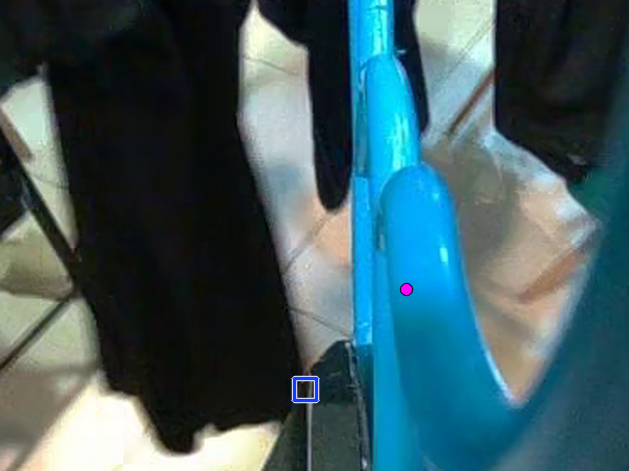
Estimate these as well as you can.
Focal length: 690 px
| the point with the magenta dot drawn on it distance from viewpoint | 61 mm. |
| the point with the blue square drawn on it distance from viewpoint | 83 mm. |
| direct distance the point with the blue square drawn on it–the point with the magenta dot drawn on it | 28 mm. |
